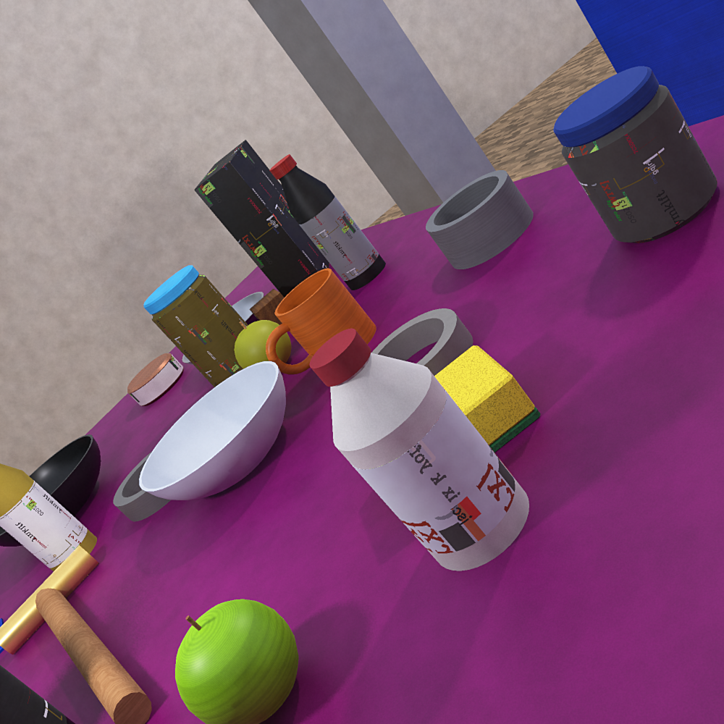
Operator: If I'm looking through this camera, how far away is the spot at 156,116?
[a] 348.2 cm
[b] 720.1 cm
Robot: a
Operator: what is distance of the bottle @ 328,225 to the camera
[a] 62.9 cm
[b] 131.8 cm
[c] 91.1 cm
[d] 43.5 cm
Robot: c
Operator: Determine whether the bowl @ 215,432 is located at a distance greater than 100 cm from the camera.
[a] No
[b] Yes
Robot: a
Operator: How far is the spot at 509,410 from where the picture was taken?
[a] 90.5 cm
[b] 166.2 cm
[c] 49.2 cm
Robot: c
Operator: Give the depth of the spot at 557,378 relative to the camera.
[a] 110.5 cm
[b] 52.1 cm
Robot: b
Operator: farther from camera: the spot at 468,355 or the spot at 311,259?
[a] the spot at 311,259
[b] the spot at 468,355
Robot: a
